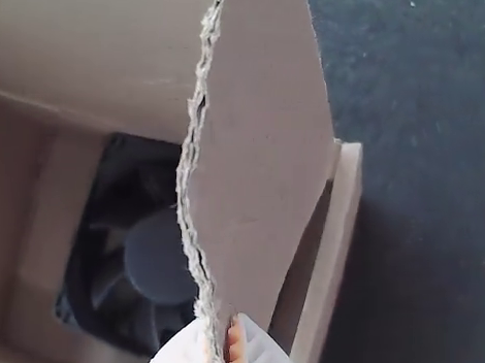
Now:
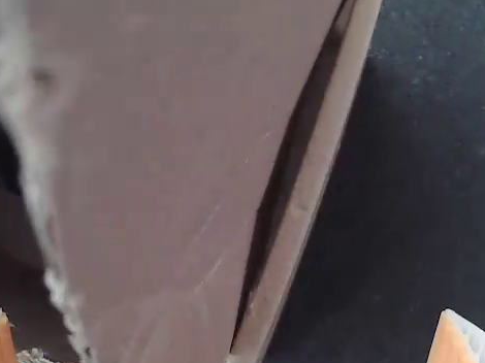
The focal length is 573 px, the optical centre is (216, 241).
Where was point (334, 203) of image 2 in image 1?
[334, 348]
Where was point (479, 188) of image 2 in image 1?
[454, 331]
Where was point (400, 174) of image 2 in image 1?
[389, 323]
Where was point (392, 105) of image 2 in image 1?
[385, 266]
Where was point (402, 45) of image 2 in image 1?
[397, 211]
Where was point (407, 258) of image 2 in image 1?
out of view
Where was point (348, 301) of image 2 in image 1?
out of view
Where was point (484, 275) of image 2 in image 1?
out of view
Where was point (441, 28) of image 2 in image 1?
[432, 192]
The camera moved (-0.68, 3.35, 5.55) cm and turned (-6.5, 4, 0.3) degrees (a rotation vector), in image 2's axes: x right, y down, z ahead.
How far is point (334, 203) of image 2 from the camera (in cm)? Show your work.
In image 1: (334, 348)
Lens distortion: too large to triangulate
Depth ~ 20.5 cm
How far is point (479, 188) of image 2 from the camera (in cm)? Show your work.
In image 1: (454, 331)
Lens distortion: too large to triangulate
Depth ~ 19.4 cm
